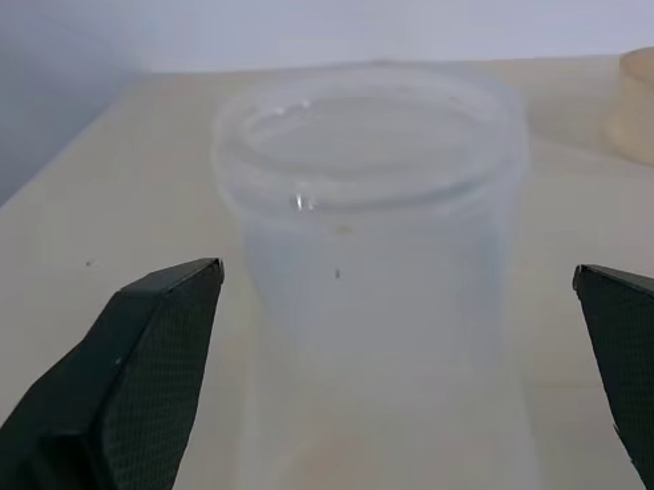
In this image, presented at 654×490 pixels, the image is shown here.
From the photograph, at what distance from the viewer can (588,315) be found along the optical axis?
0.10m

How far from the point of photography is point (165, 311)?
7.4 centimetres

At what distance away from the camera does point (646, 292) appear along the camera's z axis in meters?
0.07

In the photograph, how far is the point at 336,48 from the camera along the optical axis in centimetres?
54.6

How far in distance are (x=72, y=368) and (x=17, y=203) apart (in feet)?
1.03

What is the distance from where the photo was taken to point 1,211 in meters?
0.32

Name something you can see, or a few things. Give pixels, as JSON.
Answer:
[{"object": "bottle", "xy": [384, 326]}]

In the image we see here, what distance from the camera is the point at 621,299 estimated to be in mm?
83

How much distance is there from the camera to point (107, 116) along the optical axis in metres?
0.44

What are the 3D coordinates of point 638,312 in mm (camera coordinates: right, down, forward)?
(48, 10, 77)

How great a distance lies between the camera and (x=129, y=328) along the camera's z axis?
0.226 ft

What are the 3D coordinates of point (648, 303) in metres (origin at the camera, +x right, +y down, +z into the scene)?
(0.048, 0.009, 0.074)
